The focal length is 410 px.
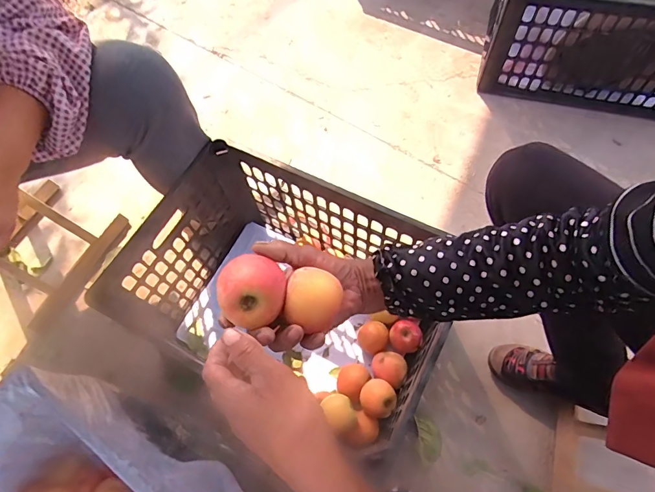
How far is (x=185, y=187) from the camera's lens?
66.6 centimetres

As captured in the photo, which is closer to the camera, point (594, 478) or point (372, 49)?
point (594, 478)

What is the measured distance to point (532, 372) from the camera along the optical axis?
0.70 metres

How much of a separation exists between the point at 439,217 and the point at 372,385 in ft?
1.30

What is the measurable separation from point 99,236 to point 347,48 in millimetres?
756

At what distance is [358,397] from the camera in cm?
68.4

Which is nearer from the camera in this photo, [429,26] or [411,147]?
[411,147]

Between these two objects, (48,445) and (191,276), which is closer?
(48,445)

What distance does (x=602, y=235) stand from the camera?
331 mm

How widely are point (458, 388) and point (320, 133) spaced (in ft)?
2.08

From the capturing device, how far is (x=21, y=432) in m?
0.56

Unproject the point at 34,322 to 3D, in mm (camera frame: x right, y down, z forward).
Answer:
(-581, 152, 814)

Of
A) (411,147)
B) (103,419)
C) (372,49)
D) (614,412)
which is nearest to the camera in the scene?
(614,412)

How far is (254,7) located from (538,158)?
103.8 cm

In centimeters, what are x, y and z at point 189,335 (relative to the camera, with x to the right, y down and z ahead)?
(-26.8, 17.4, 79.6)

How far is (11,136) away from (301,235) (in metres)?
0.48

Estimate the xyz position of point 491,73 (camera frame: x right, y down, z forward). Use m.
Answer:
(0.377, -0.397, 0.944)

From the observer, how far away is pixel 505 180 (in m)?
0.50

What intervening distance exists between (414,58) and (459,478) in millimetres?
925

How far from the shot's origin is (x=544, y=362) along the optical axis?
0.71 m

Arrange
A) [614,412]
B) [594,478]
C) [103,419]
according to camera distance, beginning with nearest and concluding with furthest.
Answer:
[614,412]
[103,419]
[594,478]

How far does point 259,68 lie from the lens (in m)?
1.09

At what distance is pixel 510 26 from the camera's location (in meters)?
0.82
